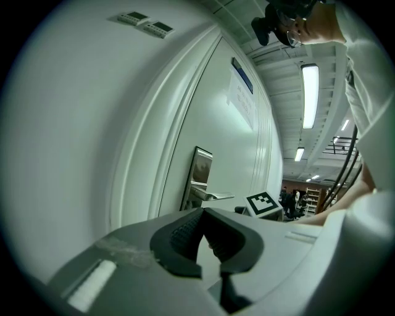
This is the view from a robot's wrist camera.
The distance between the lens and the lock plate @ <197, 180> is 26.5 centimetres.
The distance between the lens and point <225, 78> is 35.4 centimetres.
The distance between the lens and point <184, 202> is 24.2 centimetres.
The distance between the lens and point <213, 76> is 29.8 centimetres.
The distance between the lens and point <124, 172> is 13.6 centimetres.
